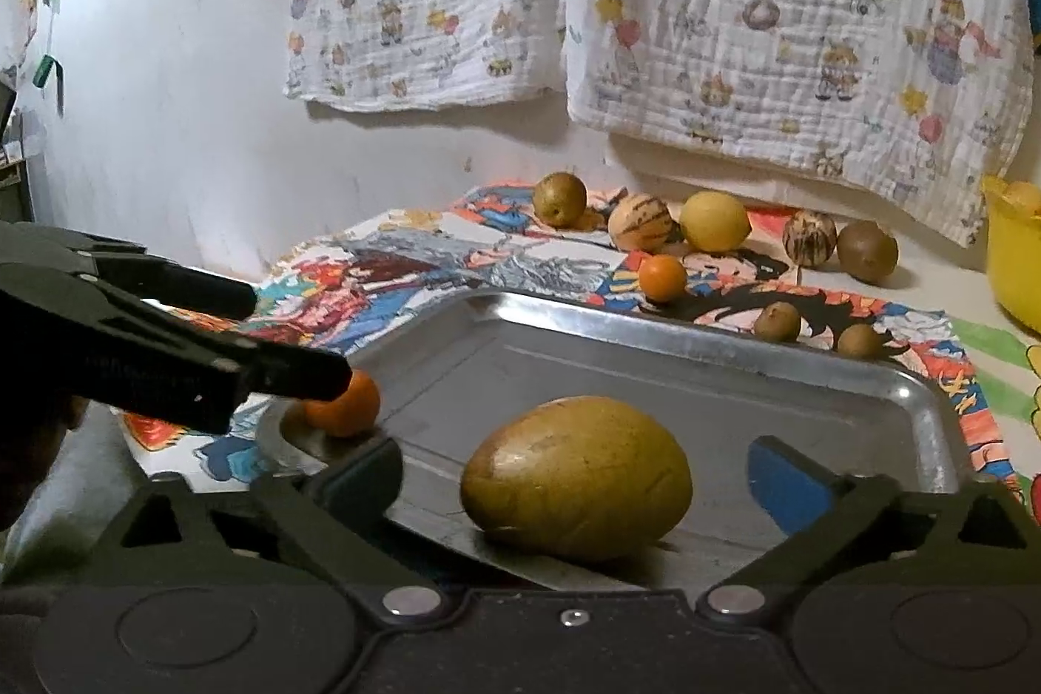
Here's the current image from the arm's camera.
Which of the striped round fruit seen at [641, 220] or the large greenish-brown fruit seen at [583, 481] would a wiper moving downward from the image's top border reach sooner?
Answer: the striped round fruit
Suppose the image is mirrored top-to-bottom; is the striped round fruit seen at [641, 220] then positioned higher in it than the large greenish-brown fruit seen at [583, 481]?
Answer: no
